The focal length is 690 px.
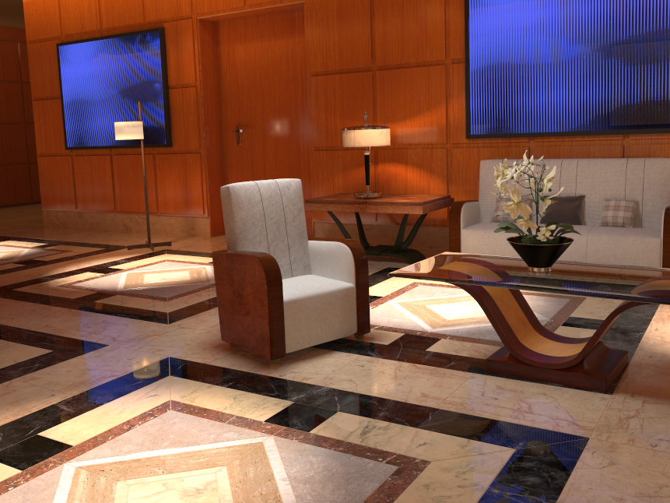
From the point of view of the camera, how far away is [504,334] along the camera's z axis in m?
3.50

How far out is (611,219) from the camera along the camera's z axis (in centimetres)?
556

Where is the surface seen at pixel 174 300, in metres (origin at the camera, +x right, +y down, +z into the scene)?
(-1.24, 0.38, 5.33)

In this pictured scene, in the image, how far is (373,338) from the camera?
13.8 feet

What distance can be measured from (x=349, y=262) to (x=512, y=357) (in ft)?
3.57

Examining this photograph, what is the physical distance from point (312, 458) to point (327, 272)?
1.68 meters

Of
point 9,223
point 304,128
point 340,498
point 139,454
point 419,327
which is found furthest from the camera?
point 9,223

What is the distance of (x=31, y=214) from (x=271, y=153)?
5.95 m

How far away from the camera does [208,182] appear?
27.6 feet

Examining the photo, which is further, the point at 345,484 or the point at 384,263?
the point at 384,263

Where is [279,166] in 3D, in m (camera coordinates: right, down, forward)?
(-0.66, -1.02, 8.22)

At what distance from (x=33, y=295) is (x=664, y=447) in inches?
188

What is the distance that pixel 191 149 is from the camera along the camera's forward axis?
27.7 feet

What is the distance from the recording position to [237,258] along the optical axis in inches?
151

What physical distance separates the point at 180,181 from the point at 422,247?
332 centimetres

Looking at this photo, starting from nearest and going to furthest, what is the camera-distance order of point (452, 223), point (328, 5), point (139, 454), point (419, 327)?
point (139, 454), point (419, 327), point (452, 223), point (328, 5)

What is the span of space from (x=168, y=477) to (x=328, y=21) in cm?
563

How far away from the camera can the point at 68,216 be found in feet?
32.5

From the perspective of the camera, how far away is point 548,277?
3436mm

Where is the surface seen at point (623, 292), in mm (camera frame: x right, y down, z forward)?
(1280, 180, 3091)

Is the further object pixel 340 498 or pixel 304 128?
pixel 304 128

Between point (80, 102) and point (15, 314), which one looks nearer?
point (15, 314)

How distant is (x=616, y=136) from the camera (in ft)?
19.4
